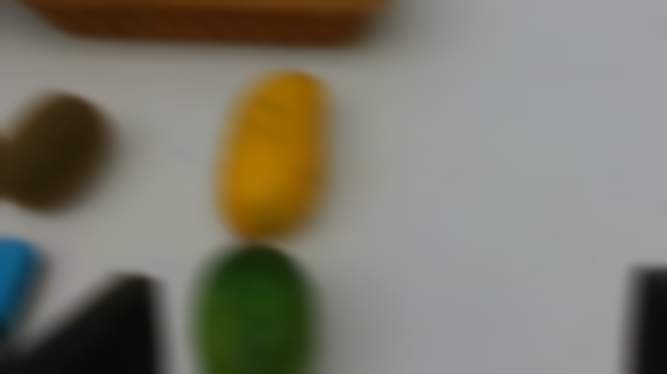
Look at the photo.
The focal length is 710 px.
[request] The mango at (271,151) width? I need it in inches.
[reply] 2.3 inches
